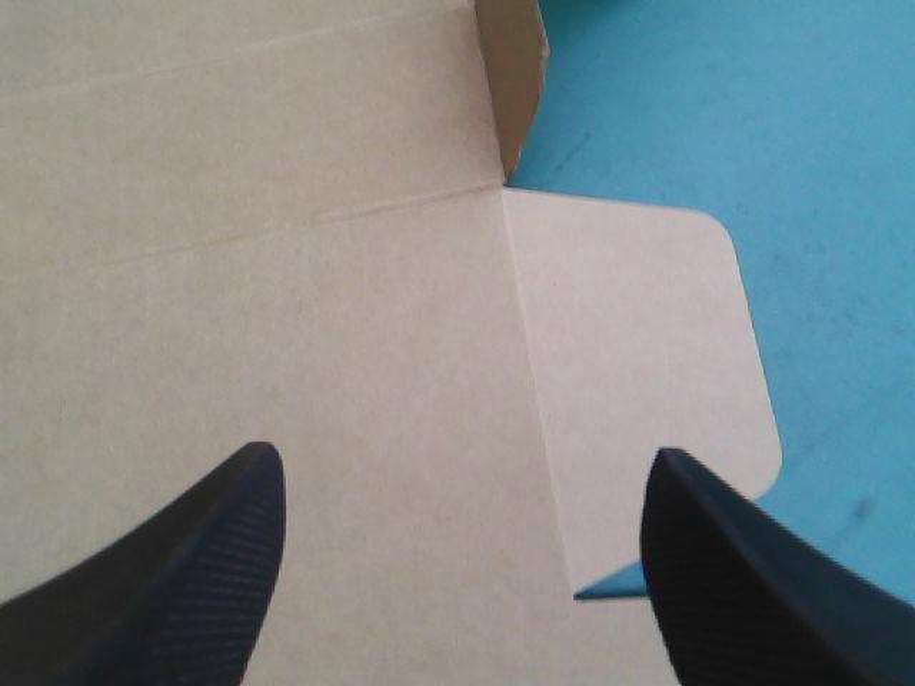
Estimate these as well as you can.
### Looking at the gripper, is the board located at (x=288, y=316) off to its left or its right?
Left.

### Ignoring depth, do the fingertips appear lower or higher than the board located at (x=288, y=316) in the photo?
Lower.

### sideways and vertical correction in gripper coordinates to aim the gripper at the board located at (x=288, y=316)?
3.3 inches to the left; 2.0 inches down.

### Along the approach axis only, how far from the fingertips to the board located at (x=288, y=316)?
~8.4 inches.

